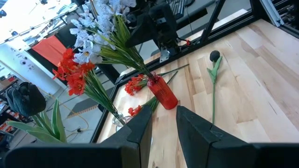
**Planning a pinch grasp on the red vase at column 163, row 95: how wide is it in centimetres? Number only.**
4.9

